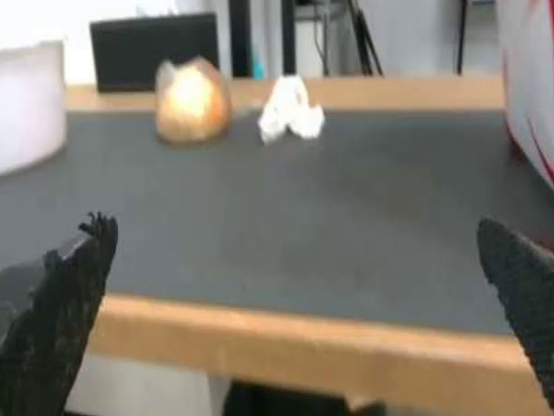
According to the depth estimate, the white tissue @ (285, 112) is 0.488 m from the camera.
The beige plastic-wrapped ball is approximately 0.079 m in width.
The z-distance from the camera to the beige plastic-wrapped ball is 0.474 m.
